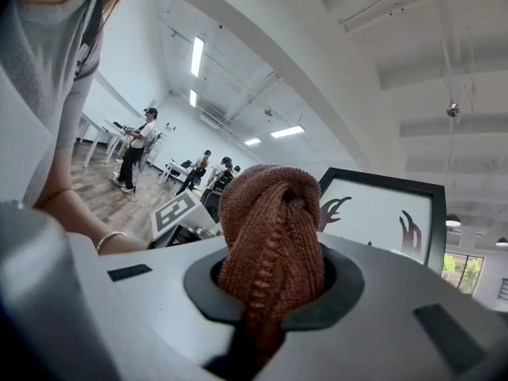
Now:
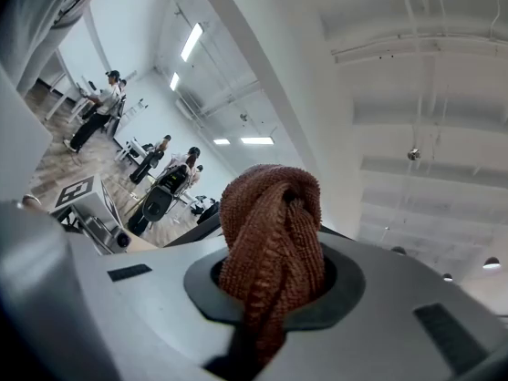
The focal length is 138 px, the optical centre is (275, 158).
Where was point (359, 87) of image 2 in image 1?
[377, 50]
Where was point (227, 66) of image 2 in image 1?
[239, 69]
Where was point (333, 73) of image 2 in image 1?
[347, 44]
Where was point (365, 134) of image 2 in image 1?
[396, 98]
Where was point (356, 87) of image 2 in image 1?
[374, 52]
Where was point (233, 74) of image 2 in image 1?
[246, 74]
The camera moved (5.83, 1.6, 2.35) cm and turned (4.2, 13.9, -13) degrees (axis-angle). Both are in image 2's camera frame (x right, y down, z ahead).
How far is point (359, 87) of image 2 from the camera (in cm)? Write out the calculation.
In image 1: (377, 50)
Lens distortion: too large to triangulate
Estimated depth ≈ 196.1 cm
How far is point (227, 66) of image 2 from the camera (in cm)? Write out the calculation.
In image 1: (239, 69)
Lens distortion: too large to triangulate
Estimated depth ≈ 328.3 cm
